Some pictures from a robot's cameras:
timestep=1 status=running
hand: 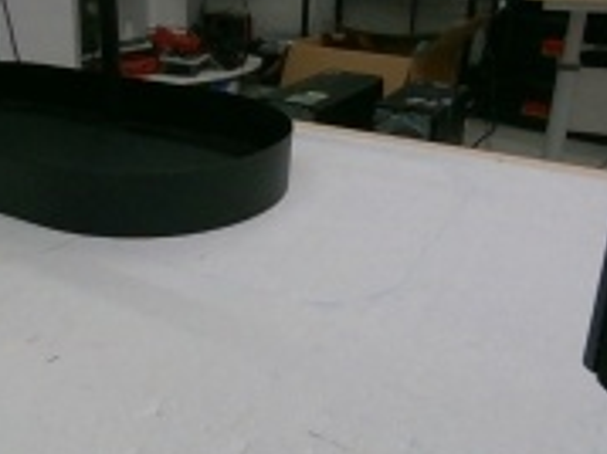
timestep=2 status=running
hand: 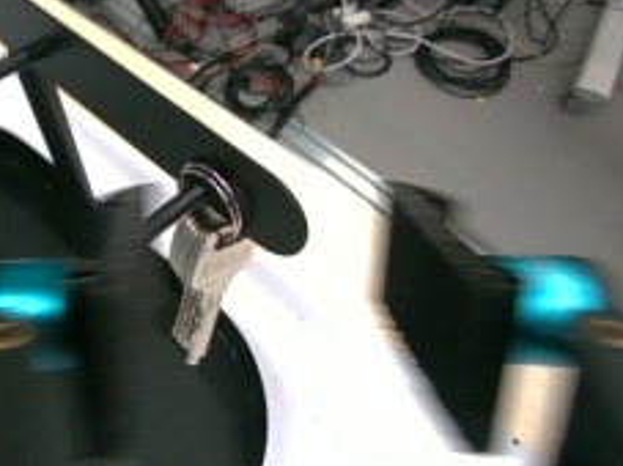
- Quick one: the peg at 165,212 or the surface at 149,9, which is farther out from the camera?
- The surface at 149,9.
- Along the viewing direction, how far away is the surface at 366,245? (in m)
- 0.356 m.
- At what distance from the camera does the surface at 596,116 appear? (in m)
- 1.501 m.
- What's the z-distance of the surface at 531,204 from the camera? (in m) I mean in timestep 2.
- 1.334 m.
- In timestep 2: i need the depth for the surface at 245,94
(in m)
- 1.344 m.
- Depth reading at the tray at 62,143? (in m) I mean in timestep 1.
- 0.416 m.
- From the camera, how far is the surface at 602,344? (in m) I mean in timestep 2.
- 0.071 m.
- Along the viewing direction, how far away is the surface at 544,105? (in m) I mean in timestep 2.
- 1.497 m.
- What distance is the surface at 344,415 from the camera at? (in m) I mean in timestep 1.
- 0.213 m.
